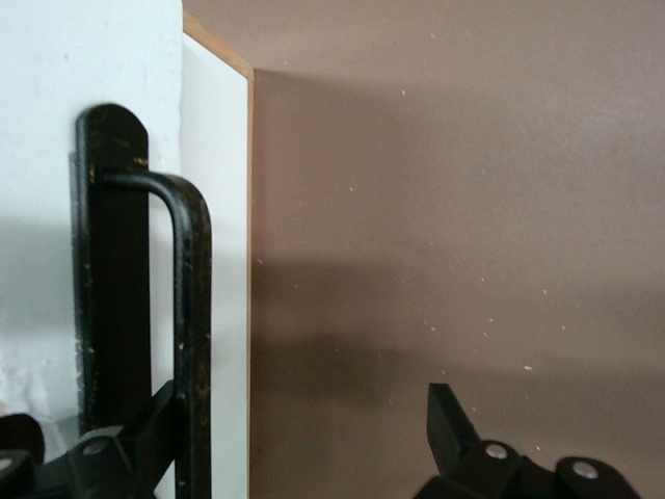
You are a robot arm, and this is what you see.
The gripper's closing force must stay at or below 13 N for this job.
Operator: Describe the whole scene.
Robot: A black handle with a worn finish is mounted on a white surface at the left, next to a white panel with a light brown edge. The rest of the view is a plain brown surface dotted with small pale specks and crossed by soft shadows. Black gripper fingers with round metal fasteners show at the bottom.
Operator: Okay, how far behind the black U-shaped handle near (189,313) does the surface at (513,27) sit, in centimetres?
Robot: About 11.4 cm.
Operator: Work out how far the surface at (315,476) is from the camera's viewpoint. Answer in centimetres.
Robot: About 29.1 cm.
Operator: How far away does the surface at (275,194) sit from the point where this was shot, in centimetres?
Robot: About 28.2 cm.
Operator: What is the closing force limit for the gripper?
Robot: 13 N
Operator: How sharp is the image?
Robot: Slightly soft and grainy
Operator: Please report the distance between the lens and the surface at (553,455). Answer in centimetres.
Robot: About 24.8 cm.
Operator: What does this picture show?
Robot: It shows a black gripper near a worn black handle on a white surface, with a speckled brown surface to the right.
